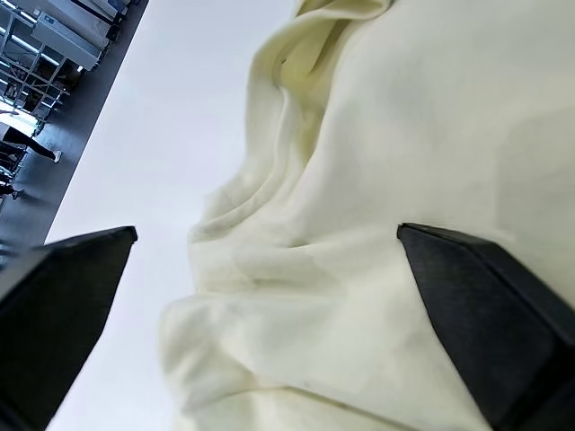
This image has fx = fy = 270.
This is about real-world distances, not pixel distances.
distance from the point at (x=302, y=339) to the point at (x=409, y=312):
3.7 centimeters
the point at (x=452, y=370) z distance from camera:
7.2 centimeters
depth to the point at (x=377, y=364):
8.6 centimeters
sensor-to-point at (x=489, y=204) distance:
8.5 centimeters
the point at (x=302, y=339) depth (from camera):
9.7 centimeters
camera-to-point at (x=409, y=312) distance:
8.4 centimeters
